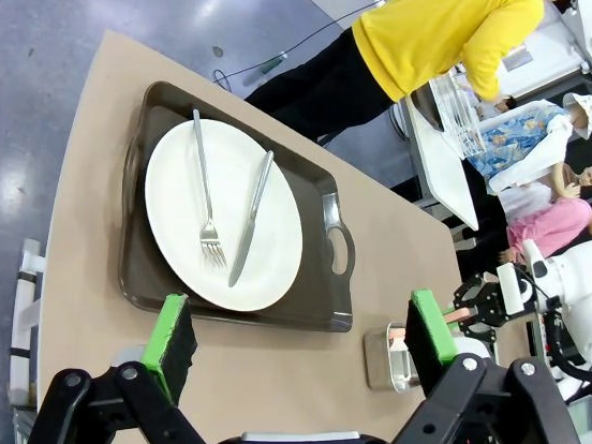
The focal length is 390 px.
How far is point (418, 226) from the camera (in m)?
1.032
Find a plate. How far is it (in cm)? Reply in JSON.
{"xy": [172, 190], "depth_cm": 43.4}
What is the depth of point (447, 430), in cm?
6.9
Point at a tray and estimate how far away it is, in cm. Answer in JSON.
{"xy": [167, 104], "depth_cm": 48.3}
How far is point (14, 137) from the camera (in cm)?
97.7
